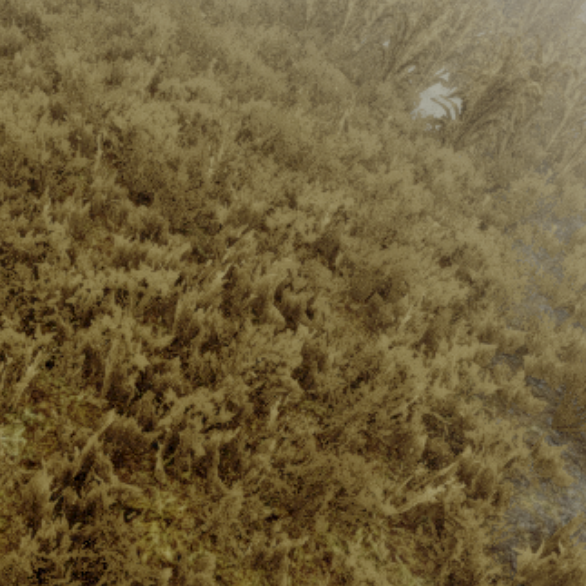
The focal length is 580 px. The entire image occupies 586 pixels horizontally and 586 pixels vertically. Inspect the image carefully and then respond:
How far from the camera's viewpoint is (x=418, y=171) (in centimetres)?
734

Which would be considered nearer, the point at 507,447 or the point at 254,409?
the point at 254,409

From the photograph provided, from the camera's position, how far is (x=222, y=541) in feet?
11.1

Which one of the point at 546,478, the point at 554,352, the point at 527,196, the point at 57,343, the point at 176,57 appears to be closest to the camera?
the point at 57,343

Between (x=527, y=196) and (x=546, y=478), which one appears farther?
(x=527, y=196)

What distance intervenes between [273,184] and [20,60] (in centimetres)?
279

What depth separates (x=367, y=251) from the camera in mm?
5355

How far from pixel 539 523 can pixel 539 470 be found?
0.48 metres

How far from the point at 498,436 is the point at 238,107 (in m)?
4.35

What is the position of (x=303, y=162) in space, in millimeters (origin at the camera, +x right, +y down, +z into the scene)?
(102, -1419, 6155)

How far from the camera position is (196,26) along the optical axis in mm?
7083

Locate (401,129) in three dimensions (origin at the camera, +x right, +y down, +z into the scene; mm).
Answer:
(1556, -2393, 8371)

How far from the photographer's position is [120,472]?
3391 mm

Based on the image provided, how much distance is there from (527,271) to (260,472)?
4.27 metres

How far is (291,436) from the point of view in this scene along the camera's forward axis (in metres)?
3.81

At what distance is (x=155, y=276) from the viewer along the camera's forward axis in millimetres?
3893

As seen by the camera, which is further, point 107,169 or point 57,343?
point 107,169

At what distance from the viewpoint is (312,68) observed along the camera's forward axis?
783cm

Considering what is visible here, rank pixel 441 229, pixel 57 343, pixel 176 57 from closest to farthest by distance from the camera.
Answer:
pixel 57 343 < pixel 441 229 < pixel 176 57

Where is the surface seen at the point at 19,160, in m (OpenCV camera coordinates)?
(-2.14, -1.04, 4.33)

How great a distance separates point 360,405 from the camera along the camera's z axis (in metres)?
3.96

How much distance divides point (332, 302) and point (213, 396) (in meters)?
1.68

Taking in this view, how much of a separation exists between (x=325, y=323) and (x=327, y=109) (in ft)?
13.5
